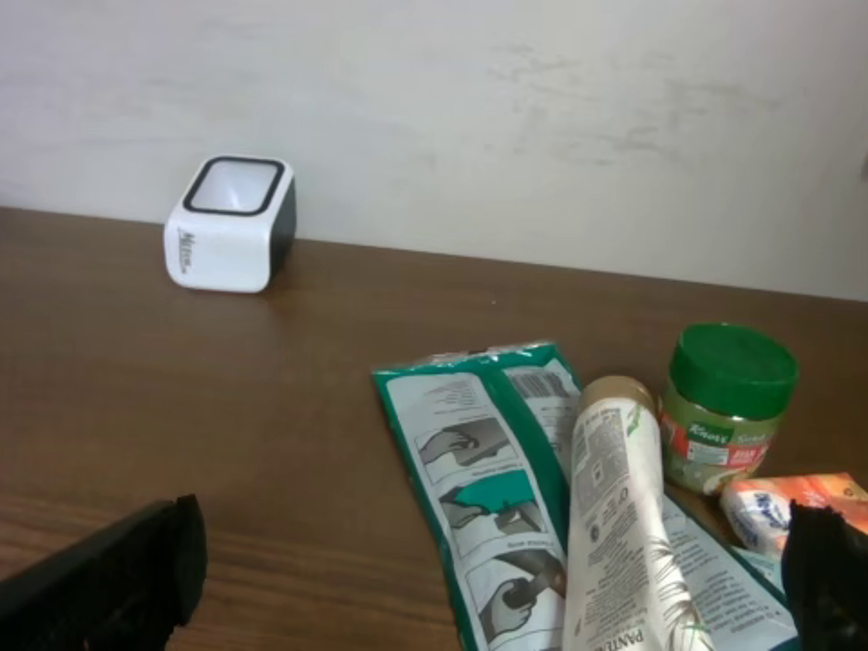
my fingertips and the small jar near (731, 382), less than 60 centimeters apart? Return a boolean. True
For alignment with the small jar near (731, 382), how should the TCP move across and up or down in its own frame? Right: 13.0 centimeters and down: 8.3 centimeters
